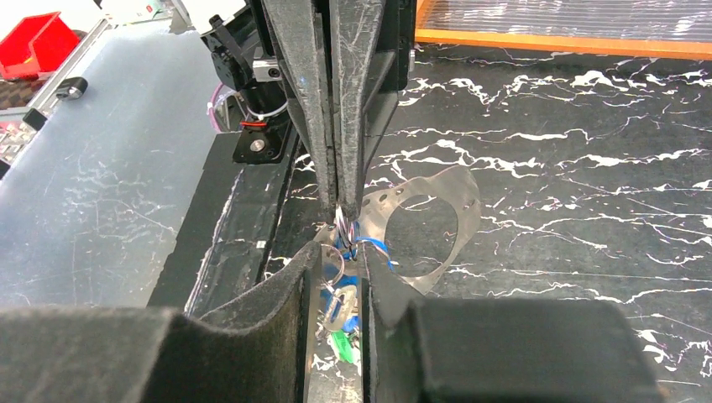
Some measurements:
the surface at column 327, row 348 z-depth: 32.8 cm
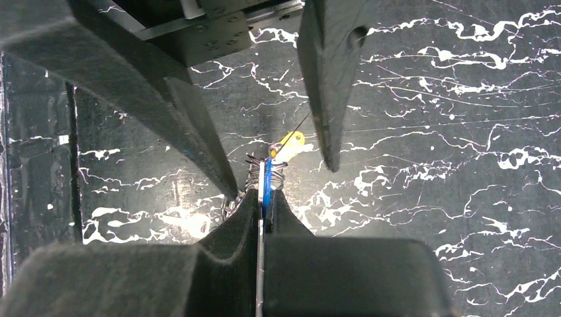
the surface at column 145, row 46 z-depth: 10.0 cm
